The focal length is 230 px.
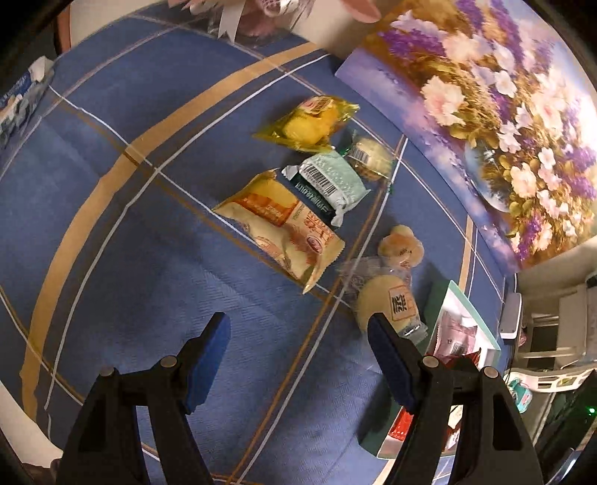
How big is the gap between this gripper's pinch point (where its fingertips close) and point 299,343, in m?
0.066

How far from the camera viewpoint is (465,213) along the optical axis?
0.343 meters

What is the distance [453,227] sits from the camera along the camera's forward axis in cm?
31.2

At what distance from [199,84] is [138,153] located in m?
0.112

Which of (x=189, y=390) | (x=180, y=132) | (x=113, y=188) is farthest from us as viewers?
(x=180, y=132)

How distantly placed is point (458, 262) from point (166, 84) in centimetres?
47.3

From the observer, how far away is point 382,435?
6.73 inches

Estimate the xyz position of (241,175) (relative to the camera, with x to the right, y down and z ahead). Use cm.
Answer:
(-5.0, -7.2, 19.0)

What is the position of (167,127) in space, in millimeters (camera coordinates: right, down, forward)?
(-124, -123, 168)

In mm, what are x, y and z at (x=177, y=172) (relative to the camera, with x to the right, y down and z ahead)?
(-103, -71, 167)

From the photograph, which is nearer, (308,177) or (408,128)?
(308,177)

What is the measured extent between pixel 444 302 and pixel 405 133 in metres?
0.267

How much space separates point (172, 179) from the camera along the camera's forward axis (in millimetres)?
165

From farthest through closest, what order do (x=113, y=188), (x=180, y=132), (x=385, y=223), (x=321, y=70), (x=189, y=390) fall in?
1. (x=321, y=70)
2. (x=385, y=223)
3. (x=180, y=132)
4. (x=113, y=188)
5. (x=189, y=390)

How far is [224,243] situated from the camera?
175 mm

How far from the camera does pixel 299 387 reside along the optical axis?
176 mm

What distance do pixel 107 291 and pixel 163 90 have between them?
21.3cm

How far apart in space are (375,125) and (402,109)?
0.062m

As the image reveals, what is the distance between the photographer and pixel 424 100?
24.6 cm

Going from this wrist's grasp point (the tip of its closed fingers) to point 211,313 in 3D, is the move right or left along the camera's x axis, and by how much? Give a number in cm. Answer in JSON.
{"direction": "left", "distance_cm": 6.5}

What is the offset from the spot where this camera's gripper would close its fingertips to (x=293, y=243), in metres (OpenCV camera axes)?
(-0.002, -0.044, 0.031)

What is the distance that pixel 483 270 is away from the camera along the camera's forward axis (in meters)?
0.344

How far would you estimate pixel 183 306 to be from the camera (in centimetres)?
15.4

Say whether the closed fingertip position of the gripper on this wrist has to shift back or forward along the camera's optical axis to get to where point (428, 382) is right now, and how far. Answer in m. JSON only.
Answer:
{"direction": "back", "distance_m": 0.069}

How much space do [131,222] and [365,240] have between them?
0.219 meters

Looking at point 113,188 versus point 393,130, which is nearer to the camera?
point 113,188

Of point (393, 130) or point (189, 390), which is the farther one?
point (393, 130)
